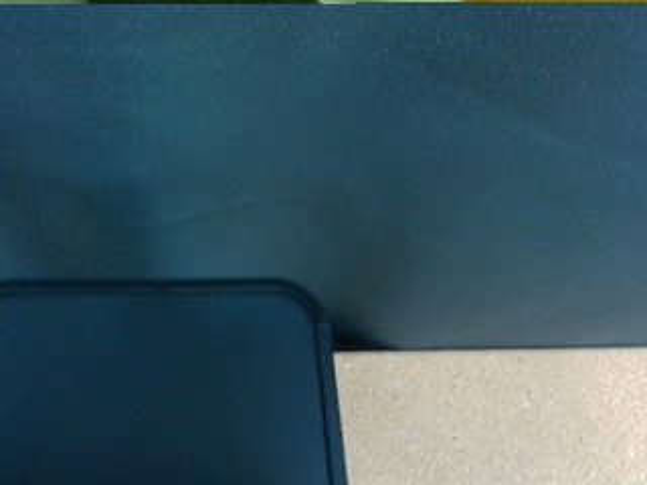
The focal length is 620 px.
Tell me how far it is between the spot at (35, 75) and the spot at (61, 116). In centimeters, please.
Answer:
2.3
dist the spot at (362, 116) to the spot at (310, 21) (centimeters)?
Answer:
5.9
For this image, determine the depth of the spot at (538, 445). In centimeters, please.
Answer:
53.0
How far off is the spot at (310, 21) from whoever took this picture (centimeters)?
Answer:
24.5
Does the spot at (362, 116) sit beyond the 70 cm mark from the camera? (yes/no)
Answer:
No
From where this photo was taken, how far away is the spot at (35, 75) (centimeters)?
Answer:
24.7
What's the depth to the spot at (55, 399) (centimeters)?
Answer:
17.8
